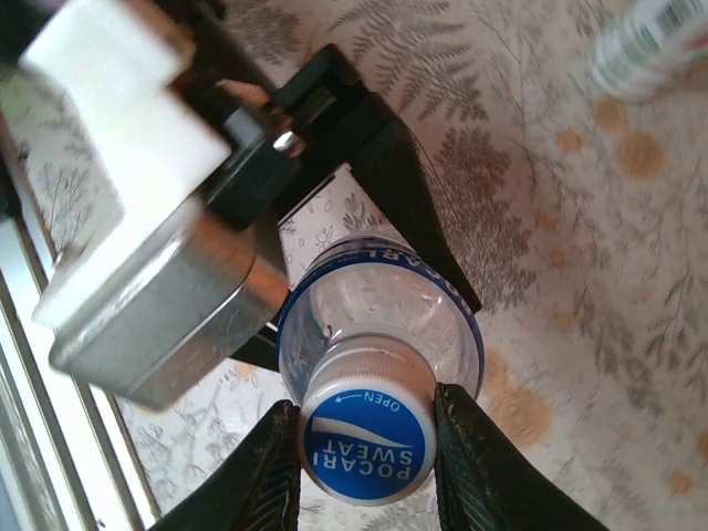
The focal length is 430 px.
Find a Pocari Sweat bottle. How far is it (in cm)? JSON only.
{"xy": [374, 326], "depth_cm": 10.7}
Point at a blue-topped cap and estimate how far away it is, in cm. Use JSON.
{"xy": [367, 420], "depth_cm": 8.2}
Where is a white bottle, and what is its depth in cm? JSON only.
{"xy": [653, 43], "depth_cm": 27.3}
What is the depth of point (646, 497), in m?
0.301
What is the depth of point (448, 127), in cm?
33.4
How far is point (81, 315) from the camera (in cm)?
7.5
